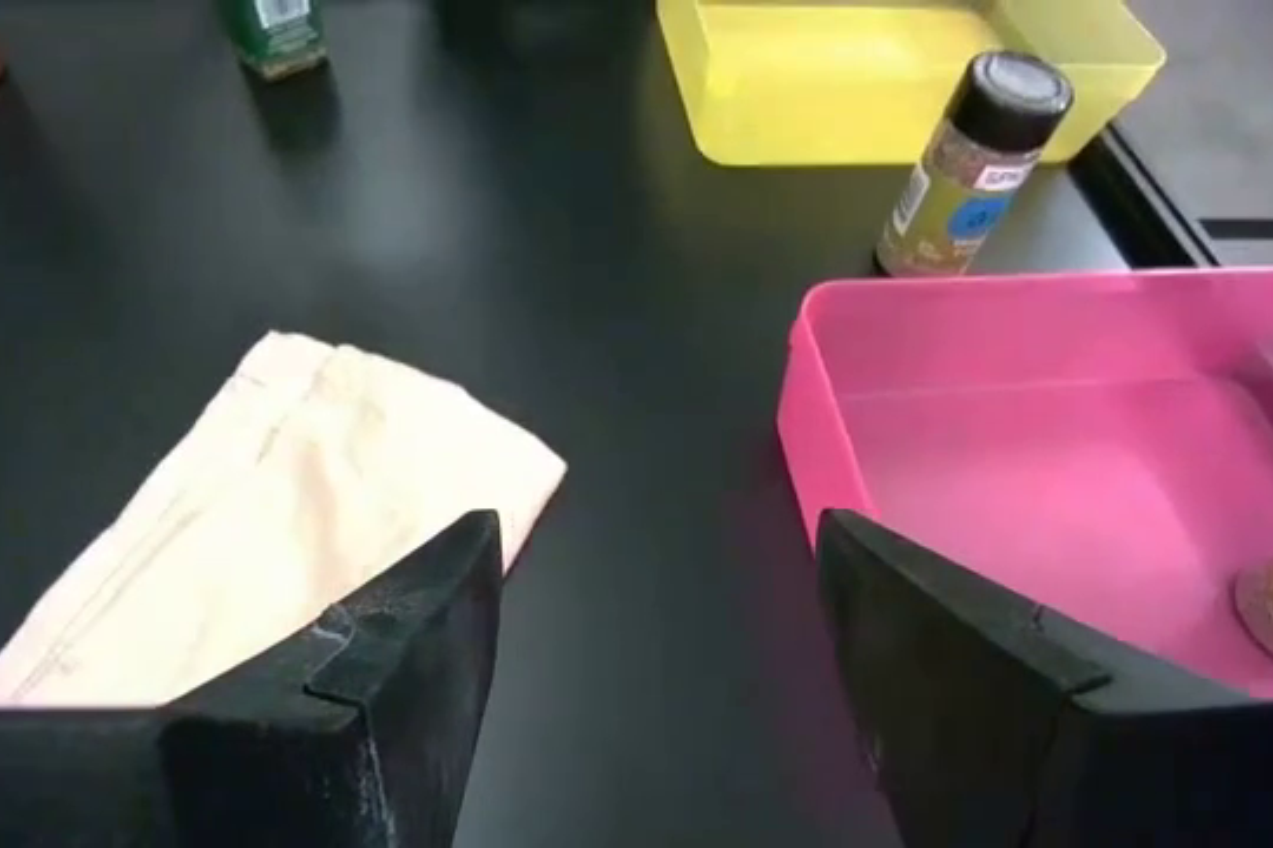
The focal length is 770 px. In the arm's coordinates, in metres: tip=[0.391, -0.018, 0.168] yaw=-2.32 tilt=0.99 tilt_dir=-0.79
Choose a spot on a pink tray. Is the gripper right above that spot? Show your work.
Pink tray: pixel (1087, 425)
Where the gripper would land: (605, 787)
Gap right in the picture ≈ 0.221 m
Gap up in the picture ≈ 0.152 m
Picture right, in the arm's axes = (cos(yaw), sin(yaw)) = (cos(-2.32), sin(-2.32)) = (-0.681, -0.732)
Picture up, in the arm's axes = (-sin(yaw), cos(yaw)) = (0.732, -0.681)
Move = gap right · picture right + gap up · picture up = 0.221 · (-0.681, -0.732) + 0.152 · (0.732, -0.681) = (-0.039, -0.265) m
Target = tip + move = (0.391, -0.018) + (-0.039, -0.265) = (0.352, -0.283) m
Length of the move = √((-0.039)² + (-0.265)²) = 0.268 m
Lined up (within 0.02 m)? 0.268 ≥ 0.02, so no
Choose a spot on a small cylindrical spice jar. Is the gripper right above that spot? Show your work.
Small cylindrical spice jar: pixel (1014, 93)
Where the gripper would land: (605, 787)
Gap right in the picture ≈ 0.160 m
Gap up in the picture ≈ 0.239 m
Picture right, in the arm's axes = (cos(yaw), sin(yaw)) = (cos(-2.32), sin(-2.32)) = (-0.681, -0.732)
Picture up, in the arm's axes = (-sin(yaw), cos(yaw)) = (0.732, -0.681)
Move = gap right · picture right + gap up · picture up = 0.160 · (-0.681, -0.732) + 0.239 · (0.732, -0.681) = (0.066, -0.280) m
Target = tip + move = (0.391, -0.018) + (0.066, -0.280) = (0.457, -0.298) m
Length of the move = √(0.066² + (-0.280)²) = 0.288 m
Lined up (within 0.02 m)? 0.288 ≥ 0.02, so no
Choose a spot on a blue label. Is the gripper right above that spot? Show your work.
Blue label: pixel (981, 210)
Where the gripper would land: (605, 787)
Gap right in the picture ≈ 0.165 m
Gap up in the picture ≈ 0.228 m
Picture right, in the arm's axes = (cos(yaw), sin(yaw)) = (cos(-2.32), sin(-2.32)) = (-0.681, -0.732)
Picture up, in the arm's axes = (-sin(yaw), cos(yaw)) = (0.732, -0.681)
Move = gap right · picture right + gap up · picture up = 0.165 · (-0.681, -0.732) + 0.228 · (0.732, -0.681) = (0.055, -0.276) m
Target = tip + move = (0.391, -0.018) + (0.055, -0.276) = (0.446, -0.294) m
Length of the move = √(0.055² + (-0.276)²) = 0.281 m
Lined up (within 0.02 m)? 0.281 ≥ 0.02, so no
